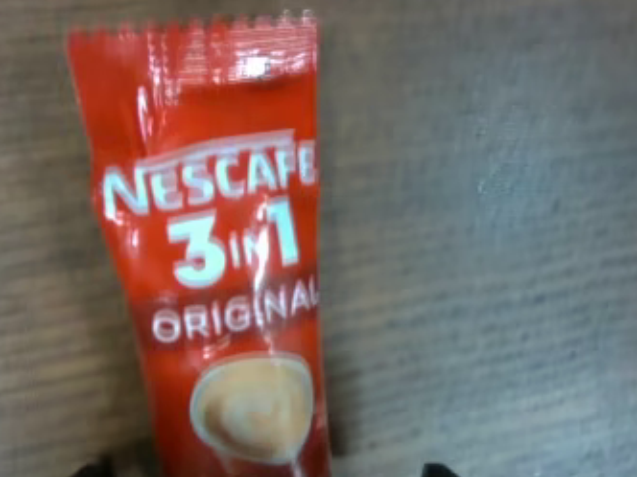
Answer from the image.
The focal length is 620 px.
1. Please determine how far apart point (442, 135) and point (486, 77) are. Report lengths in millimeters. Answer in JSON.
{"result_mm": 11}
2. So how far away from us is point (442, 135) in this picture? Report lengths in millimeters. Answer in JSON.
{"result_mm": 101}
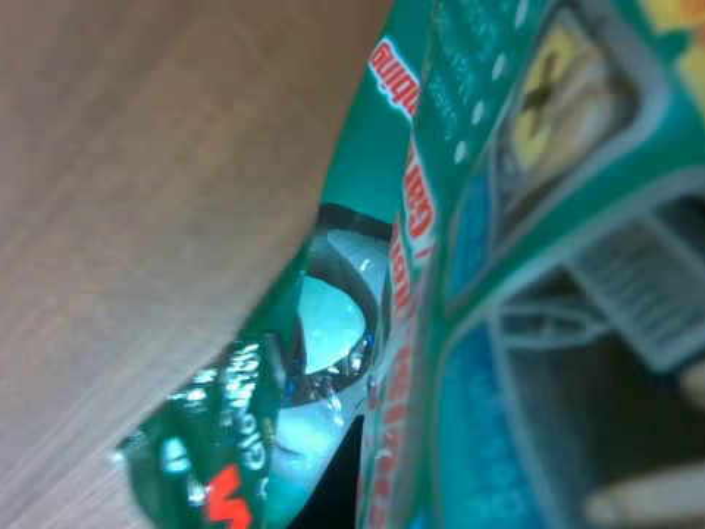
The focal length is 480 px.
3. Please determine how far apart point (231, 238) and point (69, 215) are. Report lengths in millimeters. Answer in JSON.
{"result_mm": 106}
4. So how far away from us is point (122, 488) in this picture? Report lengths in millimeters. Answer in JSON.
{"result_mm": 237}
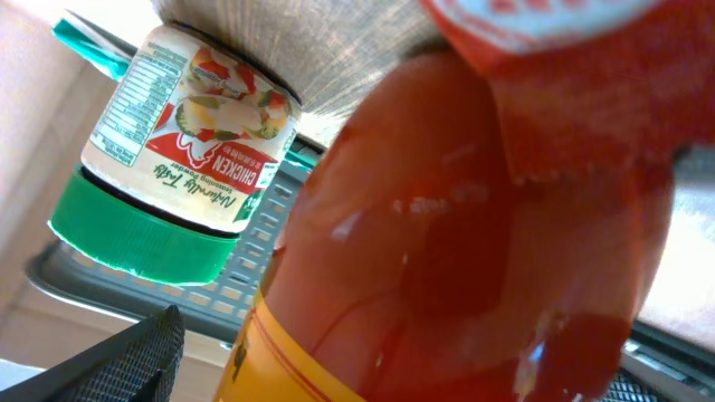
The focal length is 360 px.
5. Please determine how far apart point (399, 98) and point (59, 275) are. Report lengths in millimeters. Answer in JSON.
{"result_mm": 512}
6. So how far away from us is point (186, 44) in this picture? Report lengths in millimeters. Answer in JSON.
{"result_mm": 119}
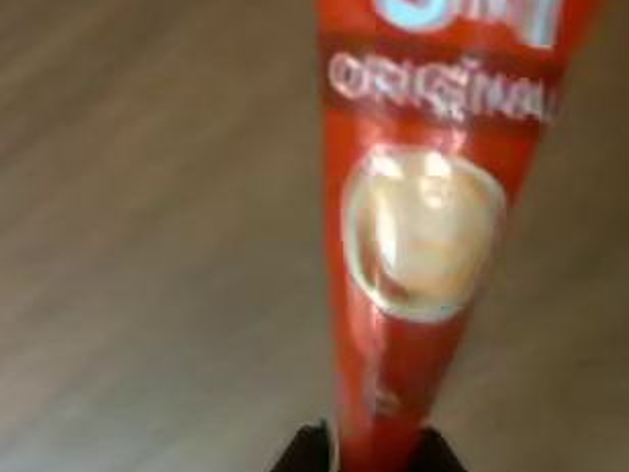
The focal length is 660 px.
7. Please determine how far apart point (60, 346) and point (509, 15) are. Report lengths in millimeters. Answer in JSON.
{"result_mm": 158}
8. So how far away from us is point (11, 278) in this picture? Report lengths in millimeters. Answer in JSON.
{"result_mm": 188}
